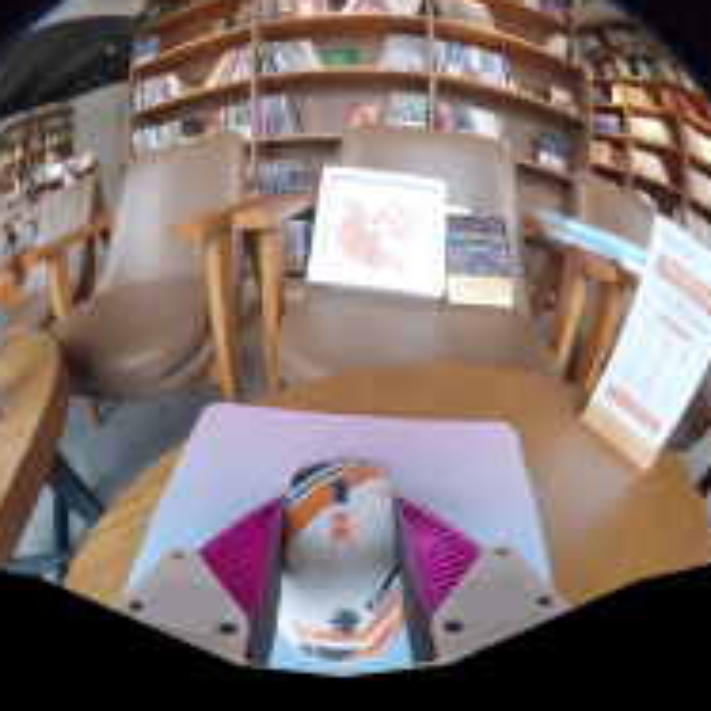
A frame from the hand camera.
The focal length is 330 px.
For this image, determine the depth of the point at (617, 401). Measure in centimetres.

About 24.3 centimetres

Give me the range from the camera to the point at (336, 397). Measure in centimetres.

About 28.6 centimetres

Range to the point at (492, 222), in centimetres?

About 67.6 centimetres

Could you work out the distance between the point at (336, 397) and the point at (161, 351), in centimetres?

About 40.3 centimetres

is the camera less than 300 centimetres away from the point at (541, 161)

Yes

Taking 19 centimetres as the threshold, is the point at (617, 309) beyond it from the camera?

Yes

